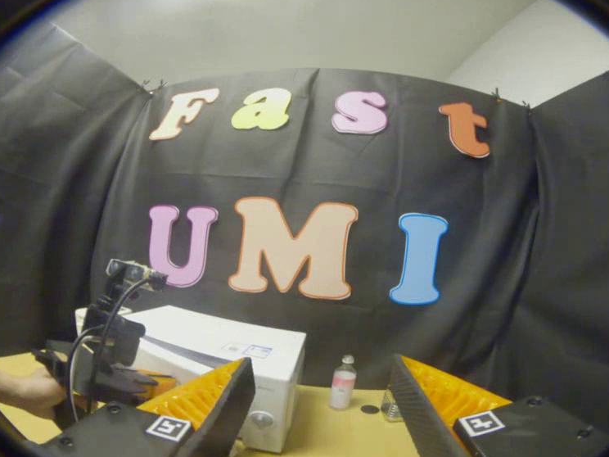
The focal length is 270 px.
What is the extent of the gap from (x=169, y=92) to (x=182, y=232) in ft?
2.646

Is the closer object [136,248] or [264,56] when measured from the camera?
[136,248]

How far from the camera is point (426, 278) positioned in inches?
27.71

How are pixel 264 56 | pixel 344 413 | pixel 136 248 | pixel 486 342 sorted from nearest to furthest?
pixel 344 413 → pixel 486 342 → pixel 136 248 → pixel 264 56

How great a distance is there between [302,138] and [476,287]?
0.780 m

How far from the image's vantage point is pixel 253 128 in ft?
2.775

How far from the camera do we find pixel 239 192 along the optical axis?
81.0 centimetres

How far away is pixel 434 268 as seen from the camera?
2.317 ft

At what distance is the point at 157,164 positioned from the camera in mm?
869

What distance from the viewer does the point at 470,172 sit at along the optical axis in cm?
73.1

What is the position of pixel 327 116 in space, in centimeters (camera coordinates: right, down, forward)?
(7.1, -43.5, 81.9)

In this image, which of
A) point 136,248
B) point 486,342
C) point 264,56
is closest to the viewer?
point 486,342

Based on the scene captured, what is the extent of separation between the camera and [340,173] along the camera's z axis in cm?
78.0

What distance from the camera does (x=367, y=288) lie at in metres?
0.719

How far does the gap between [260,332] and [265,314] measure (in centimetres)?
15.7

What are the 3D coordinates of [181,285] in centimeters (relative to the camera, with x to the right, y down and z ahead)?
(-41.3, 20.5, 78.4)

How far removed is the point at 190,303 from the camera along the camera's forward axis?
0.772 metres

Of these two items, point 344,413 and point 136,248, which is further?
point 136,248

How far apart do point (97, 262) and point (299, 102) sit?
41.60 inches

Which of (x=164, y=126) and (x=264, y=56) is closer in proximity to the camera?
(x=164, y=126)

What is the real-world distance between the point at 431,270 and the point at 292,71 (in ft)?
3.222

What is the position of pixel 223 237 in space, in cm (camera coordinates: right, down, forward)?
(-25.2, 3.0, 79.1)

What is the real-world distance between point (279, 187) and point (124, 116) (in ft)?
3.037
